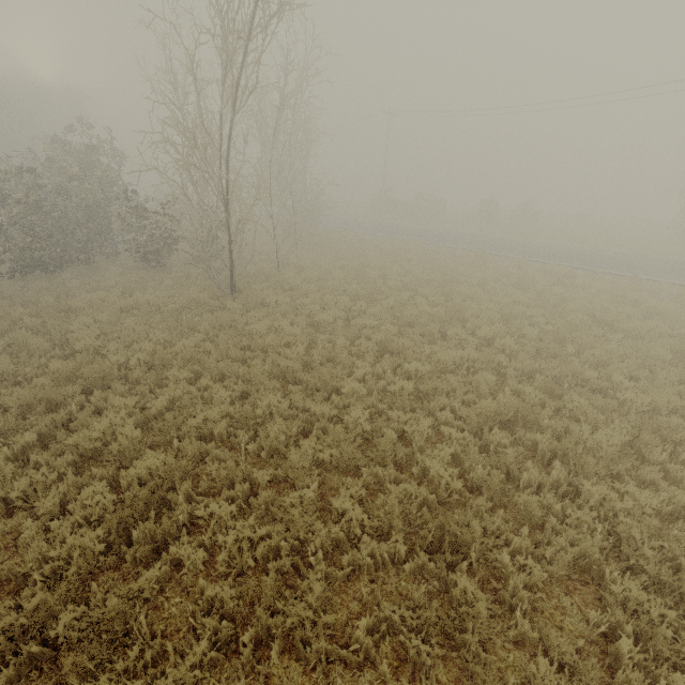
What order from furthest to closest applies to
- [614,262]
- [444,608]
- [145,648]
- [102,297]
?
[614,262], [102,297], [444,608], [145,648]

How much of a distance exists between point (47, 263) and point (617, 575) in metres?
22.1

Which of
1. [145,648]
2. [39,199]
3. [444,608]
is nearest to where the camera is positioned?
[145,648]

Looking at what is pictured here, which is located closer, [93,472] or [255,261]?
[93,472]

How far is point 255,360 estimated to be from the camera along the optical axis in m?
9.17

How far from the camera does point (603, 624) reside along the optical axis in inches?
154

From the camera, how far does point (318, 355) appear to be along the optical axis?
366 inches

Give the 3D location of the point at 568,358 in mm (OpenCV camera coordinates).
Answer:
(6196, 425, 9375)

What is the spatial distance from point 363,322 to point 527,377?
507 centimetres

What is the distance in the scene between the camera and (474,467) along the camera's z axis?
19.3ft

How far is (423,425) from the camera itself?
6297 mm

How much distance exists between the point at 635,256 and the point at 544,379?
67.4 ft

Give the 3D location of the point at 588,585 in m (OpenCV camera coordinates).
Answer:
(3.15, 3.12, 4.39)

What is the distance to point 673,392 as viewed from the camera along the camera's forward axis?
7883 mm

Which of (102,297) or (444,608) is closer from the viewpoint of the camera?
(444,608)

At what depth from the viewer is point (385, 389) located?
27.3ft

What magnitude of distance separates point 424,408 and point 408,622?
419 cm

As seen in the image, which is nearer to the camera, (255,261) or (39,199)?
(39,199)

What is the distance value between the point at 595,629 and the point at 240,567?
4.23 meters

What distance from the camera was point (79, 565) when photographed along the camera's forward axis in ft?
14.5

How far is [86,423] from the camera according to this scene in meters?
6.63

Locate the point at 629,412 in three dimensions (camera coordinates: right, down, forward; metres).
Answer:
(6.22, 1.52, 7.41)
